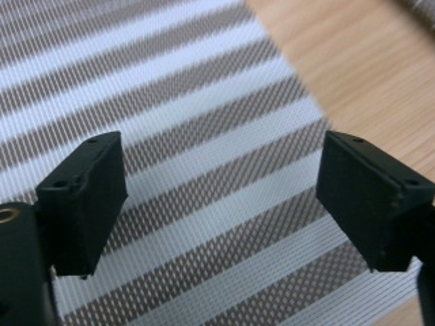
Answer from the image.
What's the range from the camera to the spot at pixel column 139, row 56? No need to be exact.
Maybe 0.13 metres.
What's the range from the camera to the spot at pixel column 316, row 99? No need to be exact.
Maybe 0.13 metres.
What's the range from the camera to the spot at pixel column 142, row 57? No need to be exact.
Maybe 0.13 metres.
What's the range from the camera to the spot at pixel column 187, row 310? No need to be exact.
Maybe 0.10 metres.
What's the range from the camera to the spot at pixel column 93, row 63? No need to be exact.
Maybe 0.12 metres.
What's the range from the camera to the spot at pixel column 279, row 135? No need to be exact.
Maybe 0.12 metres.
